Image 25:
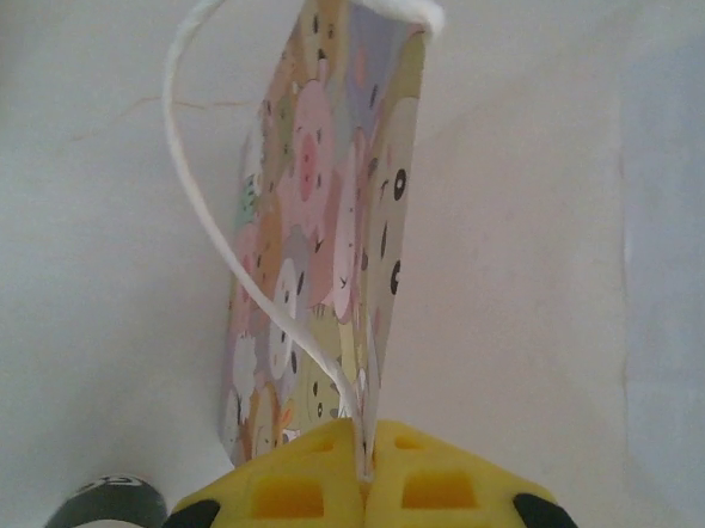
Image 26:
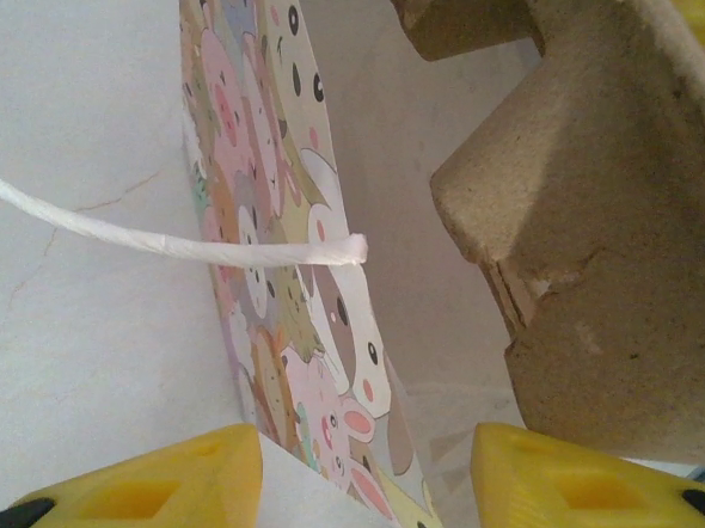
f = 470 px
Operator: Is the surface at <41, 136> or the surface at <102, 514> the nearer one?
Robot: the surface at <102, 514>
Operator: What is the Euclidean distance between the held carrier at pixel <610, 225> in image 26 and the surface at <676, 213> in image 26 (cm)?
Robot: roughly 1.0 cm
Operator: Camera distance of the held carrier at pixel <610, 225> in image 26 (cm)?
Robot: roughly 7.2 cm
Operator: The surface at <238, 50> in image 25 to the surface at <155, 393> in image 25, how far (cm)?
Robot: roughly 24.7 cm
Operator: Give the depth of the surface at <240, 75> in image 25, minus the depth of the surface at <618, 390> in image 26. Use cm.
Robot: 26.8 cm
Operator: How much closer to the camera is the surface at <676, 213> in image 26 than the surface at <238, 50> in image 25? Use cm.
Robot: 27.8 cm
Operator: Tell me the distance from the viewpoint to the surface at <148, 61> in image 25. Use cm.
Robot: roughly 31.9 cm
